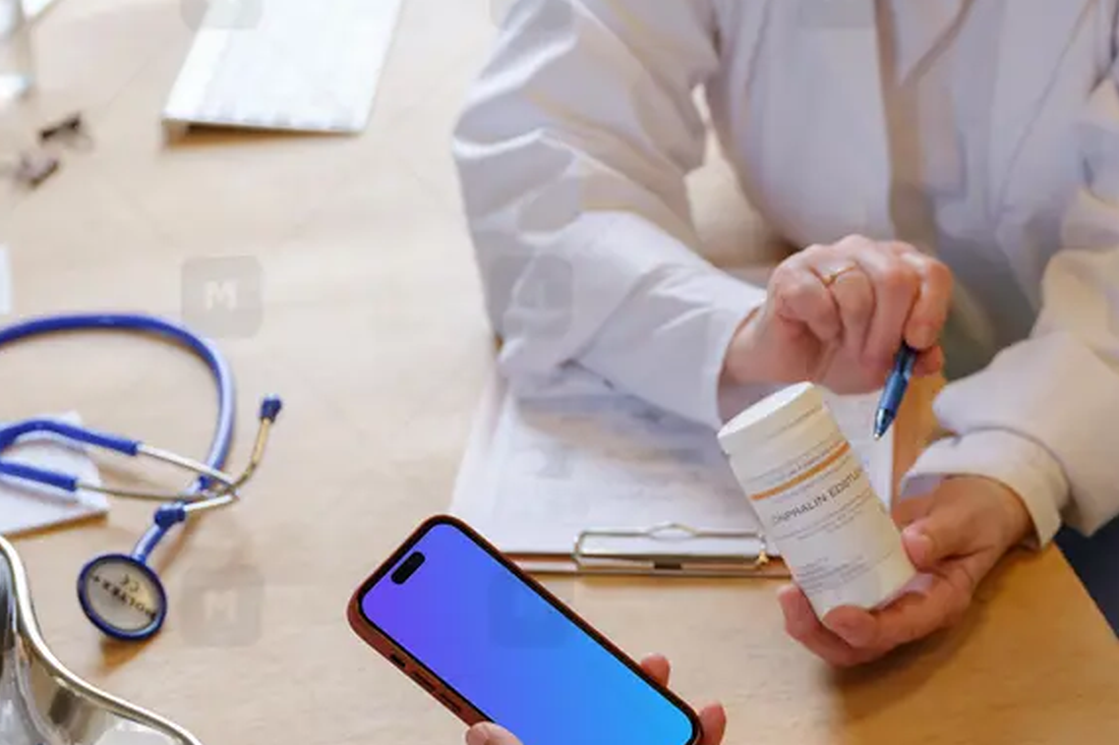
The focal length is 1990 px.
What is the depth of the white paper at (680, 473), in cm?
108.8
